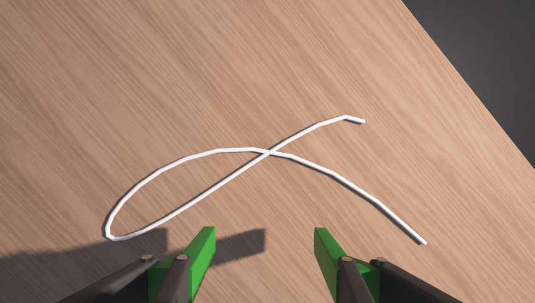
### Please tell me if, in the camera image, the end effector must shift up or down to be aimed at the point at (497, 134).
up

### the point at (423, 206) relative to the jaws, all three axes please
0.113 metres right, then 0.013 metres up, then 0.028 metres forward

### i need the depth for the point at (407, 163)
approximately 0.191 metres

### How far left or right of the fingertips is the point at (407, 163)?
0.101 metres right

### lateral offset of the point at (497, 134) from the gripper fingers?
0.165 metres right

